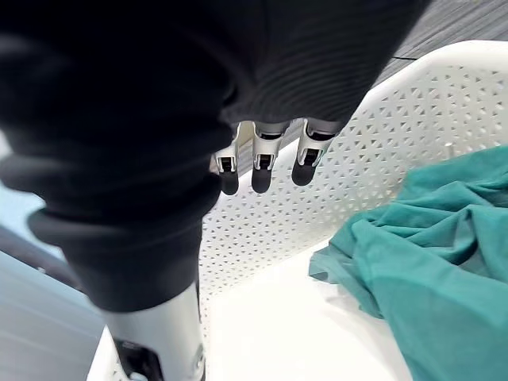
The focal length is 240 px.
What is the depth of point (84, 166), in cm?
4.1
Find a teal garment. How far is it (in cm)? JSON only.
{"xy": [422, 258], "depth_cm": 15.5}
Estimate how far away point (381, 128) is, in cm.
21.4
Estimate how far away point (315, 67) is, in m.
0.058
